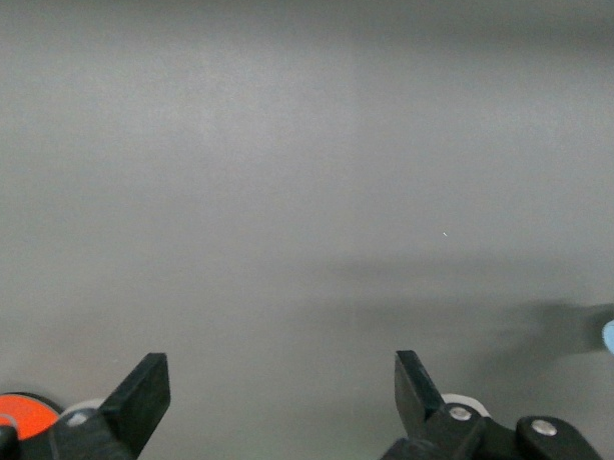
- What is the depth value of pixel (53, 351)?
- 23.6 inches
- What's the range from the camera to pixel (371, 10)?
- 20.9 inches
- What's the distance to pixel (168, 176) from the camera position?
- 22.1 inches
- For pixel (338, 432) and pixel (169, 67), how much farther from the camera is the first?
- 3.7 inches
